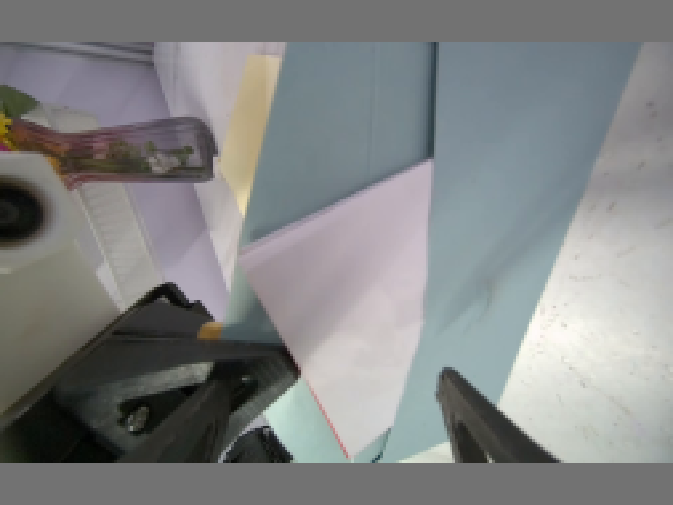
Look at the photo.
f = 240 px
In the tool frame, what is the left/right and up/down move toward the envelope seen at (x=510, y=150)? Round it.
right 7cm / up 8cm
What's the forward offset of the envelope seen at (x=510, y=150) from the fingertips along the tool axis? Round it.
3cm
